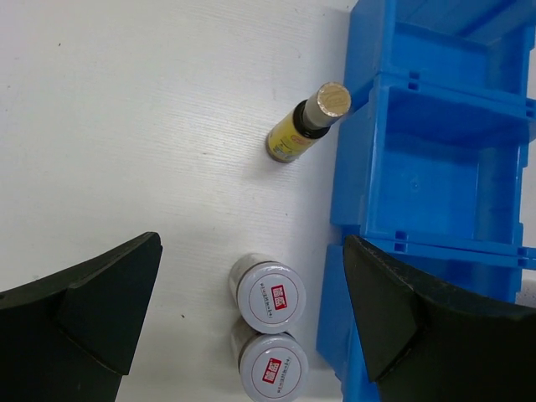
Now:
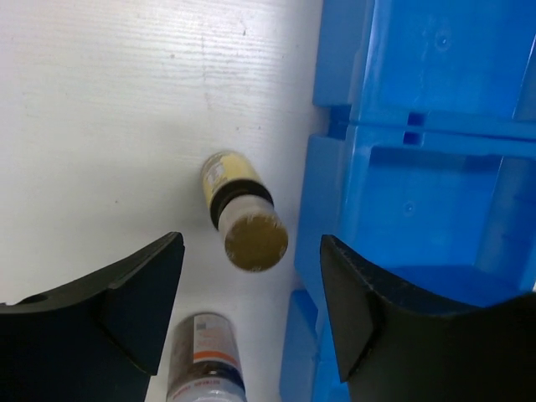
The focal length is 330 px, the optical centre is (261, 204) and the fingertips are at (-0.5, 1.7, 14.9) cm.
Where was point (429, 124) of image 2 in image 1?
[423, 79]
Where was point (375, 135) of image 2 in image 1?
[391, 80]
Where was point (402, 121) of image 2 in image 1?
[406, 74]
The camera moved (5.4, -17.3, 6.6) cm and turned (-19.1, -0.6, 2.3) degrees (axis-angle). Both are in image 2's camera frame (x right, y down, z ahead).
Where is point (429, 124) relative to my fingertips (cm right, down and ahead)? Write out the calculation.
Same point in image 1: (423, 79)
Lens distortion: small
With the camera's turn undone = (423, 79) rotated by (19.1, 0.6, -2.3) degrees = (455, -82)
Disparity in y = -82 − 124 = -206 px
Pixels from centre = -82 − 204 = -286 px
Depth = (focal length × move down − pixels from centre × move ahead) / disparity = (330 × (-17.3) − (-286) × 6.6) / (-206) = (-5709 − (-1887.6)) / (-206) = -3821.4 / (-206) = 18.6 cm
Right of the camera = (x − centre x) × depth / focal length = (429 − 261) × 18.6 / 330 = 9.5 cm
Down from the camera = (y − centre y) × depth / focal length = (124 − 204) × 18.6 / 330 = -4.5 cm
Offset = (right, down, depth) − fingertips = (9.5, -4.5, 18.6) − (-0.5, 1.7, 14.9) = (10.0, -6.2, 3.7) cm
Between the fingers? no
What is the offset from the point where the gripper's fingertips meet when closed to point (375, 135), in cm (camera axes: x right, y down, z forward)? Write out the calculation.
Same point in image 1: (391, 80)
Lens distortion: small
With the camera's turn undone = (391, 80) rotated by (19.1, 0.6, -2.3) degrees = (416, -78)
Disparity in y = -78 − 135 = -213 px
Pixels from centre = -78 − 204 = -282 px
Depth = (focal length × move down − pixels from centre × move ahead) / disparity = (330 × (-17.3) − (-282) × 6.6) / (-213) = (-5709 − (-1861.2)) / (-213) = -3847.8 / (-213) = 18.1 cm
Right of the camera = (x − centre x) × depth / focal length = (375 − 261) × 18.1 / 330 = 6.3 cm
Down from the camera = (y − centre y) × depth / focal length = (135 − 204) × 18.1 / 330 = -3.8 cm
Offset = (right, down, depth) − fingertips = (6.3, -3.8, 18.1) − (-0.5, 1.7, 14.9) = (6.8, -5.5, 3.2) cm
Between the fingers? no
